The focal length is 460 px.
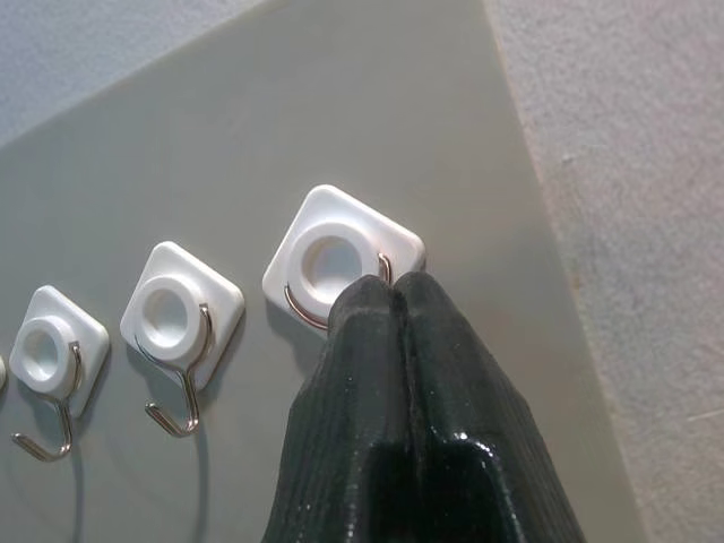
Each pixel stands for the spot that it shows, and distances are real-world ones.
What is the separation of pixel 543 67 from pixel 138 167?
14.7 cm

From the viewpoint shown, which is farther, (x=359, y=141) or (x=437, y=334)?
(x=359, y=141)

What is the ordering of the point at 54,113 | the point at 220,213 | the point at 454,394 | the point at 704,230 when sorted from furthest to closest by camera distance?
the point at 54,113
the point at 220,213
the point at 704,230
the point at 454,394

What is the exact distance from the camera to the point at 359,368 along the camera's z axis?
6.6 centimetres

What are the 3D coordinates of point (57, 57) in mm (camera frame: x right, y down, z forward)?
(-130, -88, 202)

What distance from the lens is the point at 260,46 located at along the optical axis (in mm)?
161

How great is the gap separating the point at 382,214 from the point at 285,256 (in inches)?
1.28

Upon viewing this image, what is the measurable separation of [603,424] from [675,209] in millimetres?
61

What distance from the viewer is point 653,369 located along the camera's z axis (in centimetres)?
12.7

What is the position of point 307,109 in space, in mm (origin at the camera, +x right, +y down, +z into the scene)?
(-18, -50, 154)

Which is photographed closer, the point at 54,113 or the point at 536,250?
the point at 536,250

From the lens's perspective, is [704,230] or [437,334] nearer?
[437,334]

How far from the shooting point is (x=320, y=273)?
5.55 inches

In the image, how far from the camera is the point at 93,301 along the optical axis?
0.615 ft

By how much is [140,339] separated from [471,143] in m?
0.125

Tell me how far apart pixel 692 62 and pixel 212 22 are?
0.499ft

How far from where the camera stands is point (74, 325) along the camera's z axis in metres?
0.181

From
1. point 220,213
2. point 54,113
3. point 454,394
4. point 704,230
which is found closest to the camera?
point 454,394

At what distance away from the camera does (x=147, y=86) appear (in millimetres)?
182

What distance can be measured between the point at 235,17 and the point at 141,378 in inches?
5.35

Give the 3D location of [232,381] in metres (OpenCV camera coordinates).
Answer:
(-0.045, 0.041, 0.166)

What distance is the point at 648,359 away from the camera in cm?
12.7

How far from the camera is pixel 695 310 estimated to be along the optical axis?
0.412 feet
